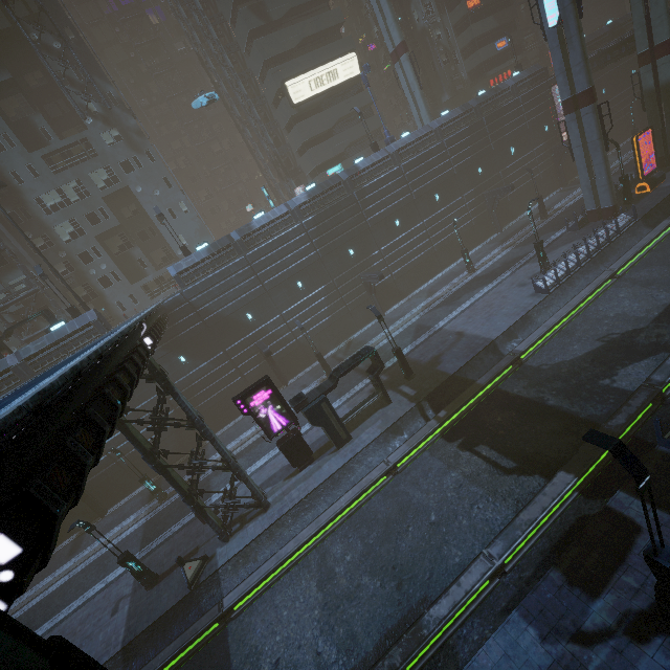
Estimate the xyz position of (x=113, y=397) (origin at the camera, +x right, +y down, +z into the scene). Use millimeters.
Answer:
(-5308, 1493, 8031)

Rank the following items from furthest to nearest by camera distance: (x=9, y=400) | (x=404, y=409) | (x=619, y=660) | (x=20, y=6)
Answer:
(x=20, y=6), (x=404, y=409), (x=619, y=660), (x=9, y=400)

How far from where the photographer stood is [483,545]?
1273 cm

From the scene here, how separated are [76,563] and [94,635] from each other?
338 inches

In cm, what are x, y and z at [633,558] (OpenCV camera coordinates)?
(849, 635, 952)

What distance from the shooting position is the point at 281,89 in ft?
129

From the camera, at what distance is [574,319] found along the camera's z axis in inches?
837

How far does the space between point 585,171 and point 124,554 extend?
135 feet

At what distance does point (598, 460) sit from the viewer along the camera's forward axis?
12750 millimetres

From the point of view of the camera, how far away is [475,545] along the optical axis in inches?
506

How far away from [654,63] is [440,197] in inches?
760

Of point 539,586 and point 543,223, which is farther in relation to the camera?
point 543,223

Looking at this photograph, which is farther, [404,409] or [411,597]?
[404,409]

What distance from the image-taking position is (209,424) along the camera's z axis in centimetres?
3005

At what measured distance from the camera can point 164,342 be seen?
27.6m

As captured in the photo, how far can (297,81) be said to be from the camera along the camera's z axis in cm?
3853

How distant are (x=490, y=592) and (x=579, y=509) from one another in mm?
4352

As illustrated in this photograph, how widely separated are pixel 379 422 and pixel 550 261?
19.7 metres

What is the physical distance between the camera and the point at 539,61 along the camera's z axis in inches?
2032

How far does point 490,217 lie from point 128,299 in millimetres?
42588

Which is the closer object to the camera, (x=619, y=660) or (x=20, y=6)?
(x=619, y=660)

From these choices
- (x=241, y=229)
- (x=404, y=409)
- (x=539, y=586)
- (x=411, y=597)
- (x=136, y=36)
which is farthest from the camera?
(x=136, y=36)

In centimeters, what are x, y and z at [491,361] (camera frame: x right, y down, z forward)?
(988, 169, 2116)
